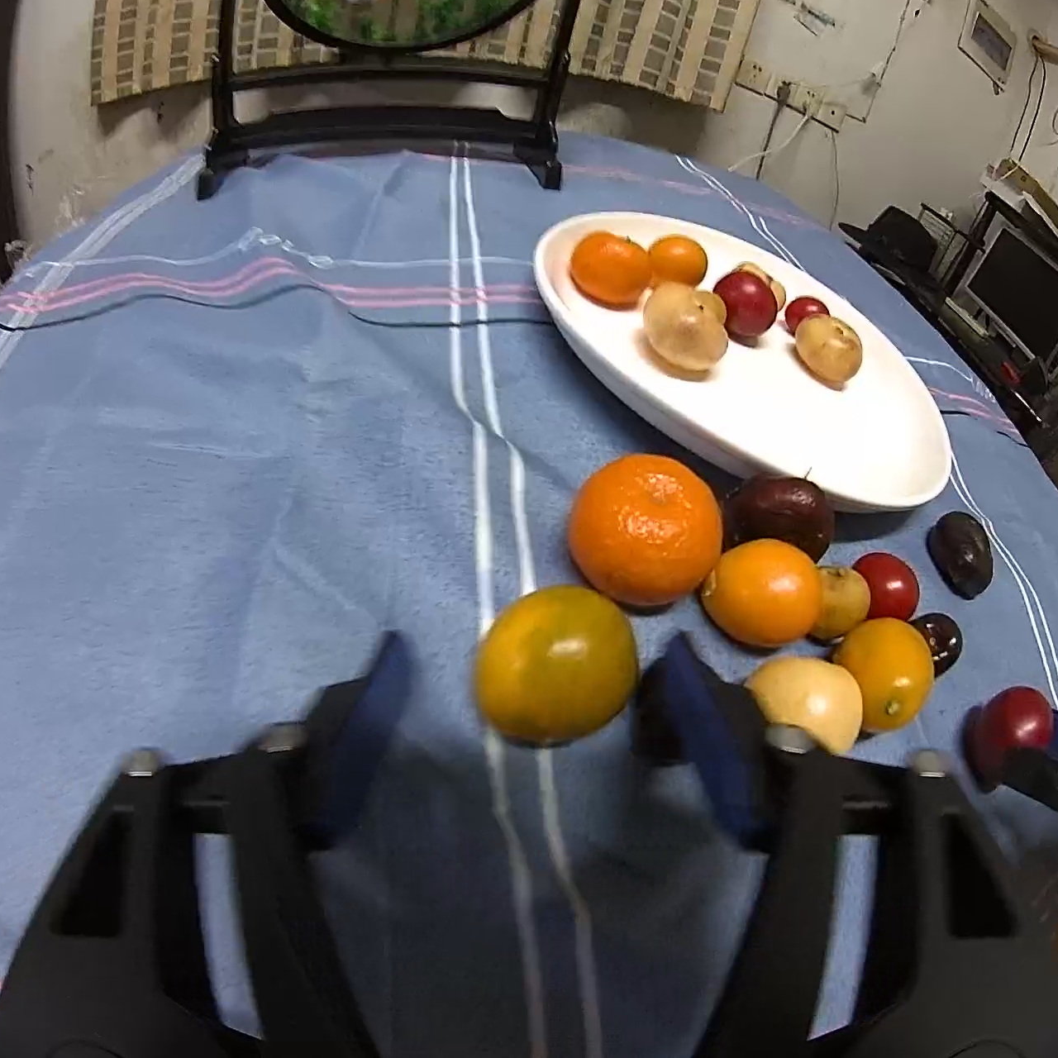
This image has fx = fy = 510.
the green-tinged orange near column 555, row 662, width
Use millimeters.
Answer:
The width of the green-tinged orange near column 555, row 662 is 40 millimeters.
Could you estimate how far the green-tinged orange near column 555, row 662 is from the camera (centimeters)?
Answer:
Relative to the camera, the green-tinged orange near column 555, row 662 sits at a depth of 10.8 centimeters.
